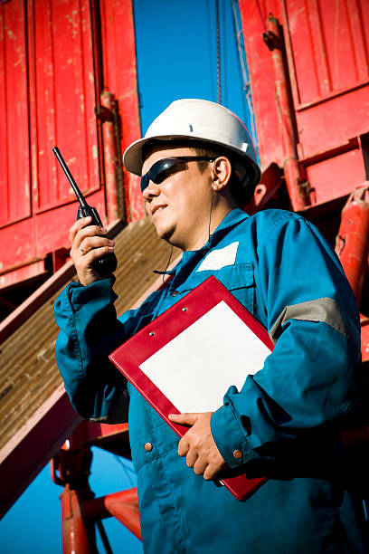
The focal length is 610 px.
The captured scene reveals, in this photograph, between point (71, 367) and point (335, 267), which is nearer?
point (335, 267)

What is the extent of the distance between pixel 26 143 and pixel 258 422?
7.99m

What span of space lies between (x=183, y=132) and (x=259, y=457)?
5.20ft

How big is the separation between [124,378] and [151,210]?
2.51 feet

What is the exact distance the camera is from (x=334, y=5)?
7086 millimetres

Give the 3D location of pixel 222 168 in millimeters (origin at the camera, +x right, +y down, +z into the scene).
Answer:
(167, -482, 2717)

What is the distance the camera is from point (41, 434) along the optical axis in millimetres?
3475

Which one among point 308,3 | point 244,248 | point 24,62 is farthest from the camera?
point 24,62

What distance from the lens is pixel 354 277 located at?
433cm

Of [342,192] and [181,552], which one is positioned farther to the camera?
[342,192]

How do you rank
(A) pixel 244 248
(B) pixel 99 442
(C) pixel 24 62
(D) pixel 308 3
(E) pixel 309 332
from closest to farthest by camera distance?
(E) pixel 309 332, (A) pixel 244 248, (B) pixel 99 442, (D) pixel 308 3, (C) pixel 24 62

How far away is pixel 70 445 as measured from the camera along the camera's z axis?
5.78 m

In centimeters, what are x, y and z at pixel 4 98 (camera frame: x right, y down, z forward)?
(-275, -272, 927)

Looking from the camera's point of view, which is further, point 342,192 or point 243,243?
point 342,192

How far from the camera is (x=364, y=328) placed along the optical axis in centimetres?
459

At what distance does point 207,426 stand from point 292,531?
370mm

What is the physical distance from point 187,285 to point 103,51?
733 cm

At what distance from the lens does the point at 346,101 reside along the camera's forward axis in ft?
21.6

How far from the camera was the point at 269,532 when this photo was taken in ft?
5.52

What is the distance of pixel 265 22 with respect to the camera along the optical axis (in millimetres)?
7562

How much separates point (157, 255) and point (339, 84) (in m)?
2.90

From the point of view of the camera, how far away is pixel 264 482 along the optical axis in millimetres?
1752

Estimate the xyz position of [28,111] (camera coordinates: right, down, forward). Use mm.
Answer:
(-2300, -2433, 8977)
